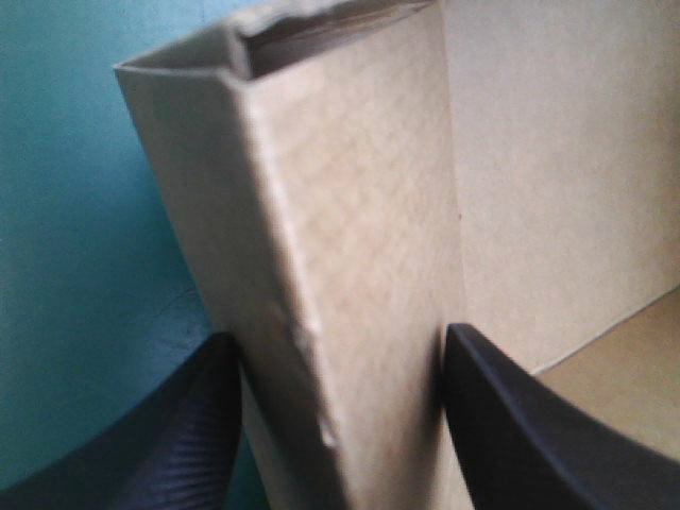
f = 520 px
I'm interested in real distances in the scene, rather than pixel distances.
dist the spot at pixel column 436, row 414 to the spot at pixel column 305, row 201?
about 76mm
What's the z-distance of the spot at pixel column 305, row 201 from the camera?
about 73mm
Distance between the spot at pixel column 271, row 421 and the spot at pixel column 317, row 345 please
about 45mm
